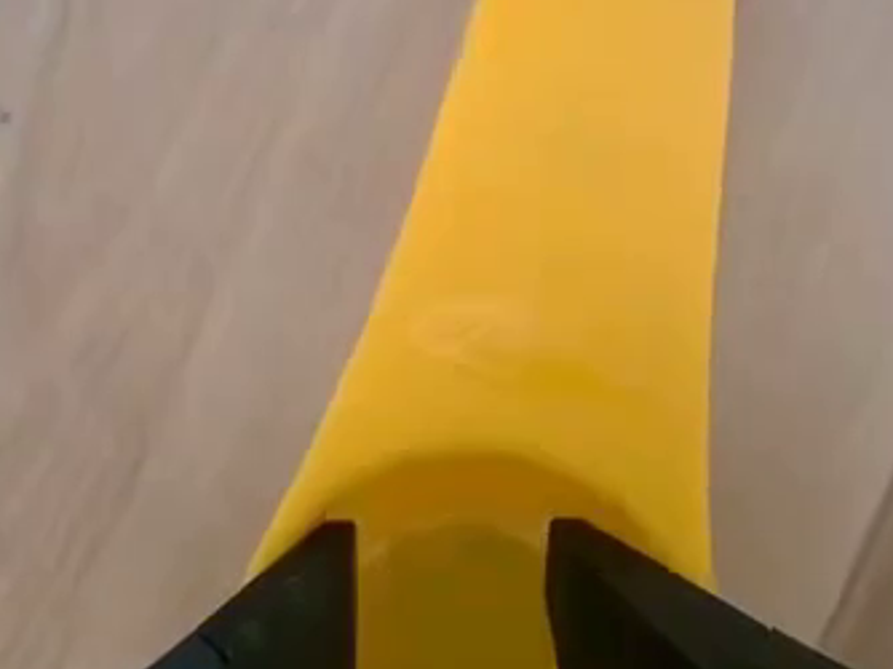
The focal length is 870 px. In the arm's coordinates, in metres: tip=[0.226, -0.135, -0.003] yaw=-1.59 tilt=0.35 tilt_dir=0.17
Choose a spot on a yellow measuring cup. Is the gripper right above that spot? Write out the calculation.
Yellow measuring cup: at (514, 416)
Going straight down, the gripper lands at: (455, 562)
Gap right in the image ≈ 0.008 m
Gap up in the image ≈ 0.019 m
Image right, in the arm's axes = (cos(yaw), sin(yaw)) = (cos(-1.59), sin(-1.59)) = (-0.019, -1.000)
Image up, in the arm's axes = (-sin(yaw), cos(yaw)) = (1.000, -0.019)
Move = gap right × image right + gap up × image up = 0.008 × (-0.019, -1.000) + 0.019 × (1.000, -0.019) = (0.019, -0.008) m
New position = tip + move = (0.226, -0.135) + (0.019, -0.008) = (0.245, -0.143) m
Distance to move = √(0.019² + (-0.008)²) = 0.021 m
Lined up (within 0.02 m)? 0.021 ≥ 0.02, so no
